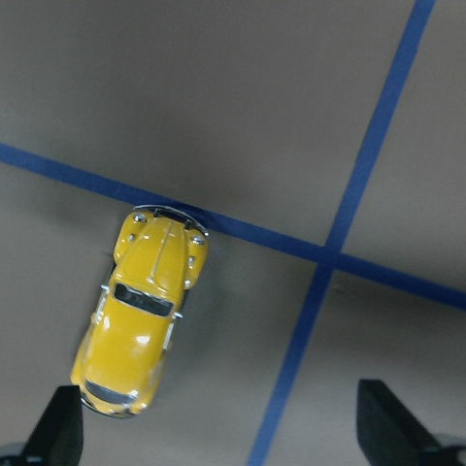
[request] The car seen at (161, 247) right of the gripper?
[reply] no
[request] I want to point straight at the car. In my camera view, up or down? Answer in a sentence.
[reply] The answer is up.
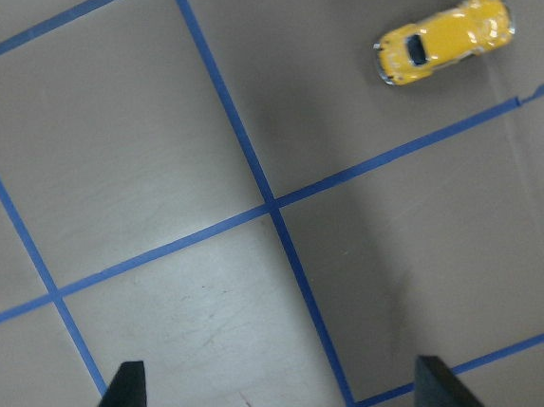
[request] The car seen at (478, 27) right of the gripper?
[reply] yes
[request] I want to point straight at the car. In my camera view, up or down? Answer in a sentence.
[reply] The answer is up.
